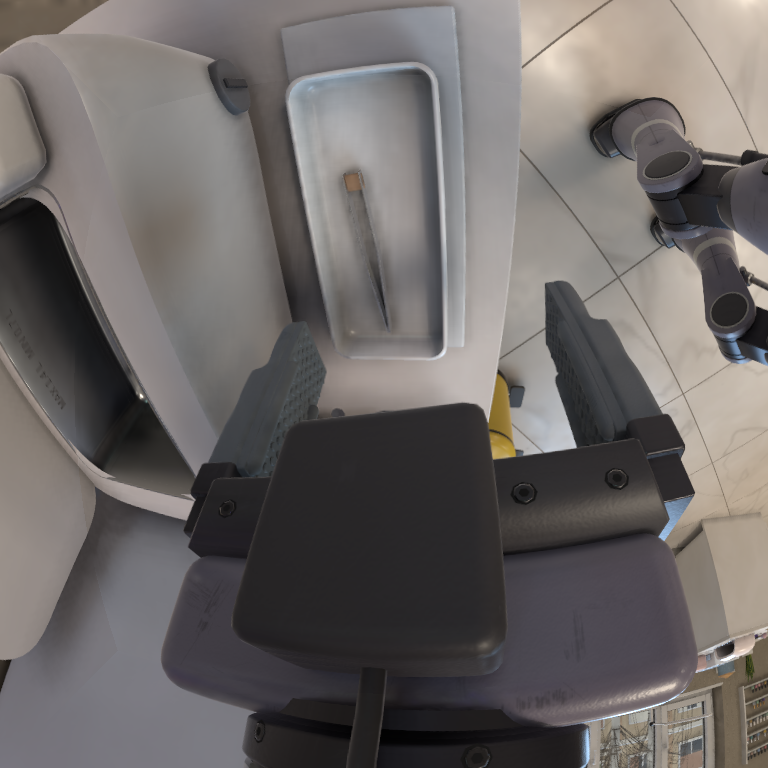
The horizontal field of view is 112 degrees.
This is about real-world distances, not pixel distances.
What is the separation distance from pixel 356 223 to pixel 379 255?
26mm

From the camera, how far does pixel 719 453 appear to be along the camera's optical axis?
4.384 ft

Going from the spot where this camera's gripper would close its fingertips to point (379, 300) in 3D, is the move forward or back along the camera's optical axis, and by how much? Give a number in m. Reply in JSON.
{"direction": "forward", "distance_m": 0.112}

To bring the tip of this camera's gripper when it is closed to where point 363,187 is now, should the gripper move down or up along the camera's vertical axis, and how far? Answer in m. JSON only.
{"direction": "up", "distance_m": 0.095}

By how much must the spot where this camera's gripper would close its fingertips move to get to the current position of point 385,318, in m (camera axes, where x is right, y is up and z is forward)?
(-0.016, 0.024, 0.121)

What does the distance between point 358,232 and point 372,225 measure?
0.010m

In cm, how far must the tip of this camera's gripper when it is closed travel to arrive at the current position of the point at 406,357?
11.8

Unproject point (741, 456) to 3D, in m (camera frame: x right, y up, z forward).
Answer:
(1.728, -0.350, 1.328)

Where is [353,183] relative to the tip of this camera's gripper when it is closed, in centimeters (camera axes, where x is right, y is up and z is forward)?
(-3.6, 9.8, 5.8)

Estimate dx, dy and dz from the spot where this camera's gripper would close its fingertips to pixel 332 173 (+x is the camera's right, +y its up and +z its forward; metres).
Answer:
(-0.049, 0.107, 0.061)

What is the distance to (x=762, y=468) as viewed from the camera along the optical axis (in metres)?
1.361

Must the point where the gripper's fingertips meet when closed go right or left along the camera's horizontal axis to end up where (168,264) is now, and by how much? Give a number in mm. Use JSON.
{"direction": "left", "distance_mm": 98}

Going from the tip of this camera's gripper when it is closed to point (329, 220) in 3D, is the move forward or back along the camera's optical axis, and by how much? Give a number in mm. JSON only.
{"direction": "forward", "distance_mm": 82}

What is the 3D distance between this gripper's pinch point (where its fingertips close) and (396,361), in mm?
163

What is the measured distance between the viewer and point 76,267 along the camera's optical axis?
21.5 centimetres

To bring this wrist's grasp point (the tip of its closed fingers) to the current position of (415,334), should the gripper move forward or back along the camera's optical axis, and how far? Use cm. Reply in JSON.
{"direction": "forward", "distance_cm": 13.2}

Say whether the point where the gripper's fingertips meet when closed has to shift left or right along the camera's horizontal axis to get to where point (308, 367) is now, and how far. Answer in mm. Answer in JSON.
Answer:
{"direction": "left", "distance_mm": 48}

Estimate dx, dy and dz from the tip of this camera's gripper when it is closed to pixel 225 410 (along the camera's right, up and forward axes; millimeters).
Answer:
(-94, -35, 23)

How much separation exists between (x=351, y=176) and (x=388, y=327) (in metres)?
0.109

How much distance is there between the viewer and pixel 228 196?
0.169 m
